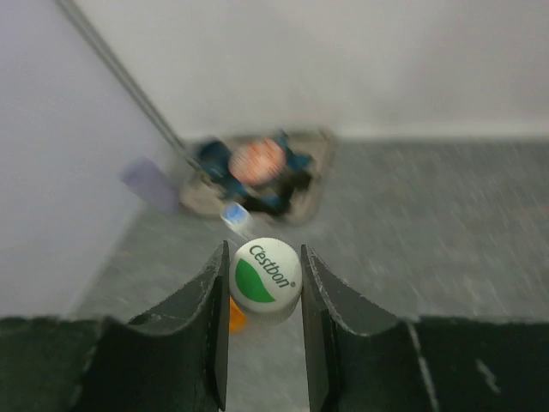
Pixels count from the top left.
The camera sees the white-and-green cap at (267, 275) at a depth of 117 mm.
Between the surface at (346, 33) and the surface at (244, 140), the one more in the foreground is the surface at (346, 33).
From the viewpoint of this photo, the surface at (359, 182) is 665 mm away.
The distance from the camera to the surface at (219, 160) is 804 mm.
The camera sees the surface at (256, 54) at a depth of 693 mm.
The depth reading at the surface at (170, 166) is 957 mm.
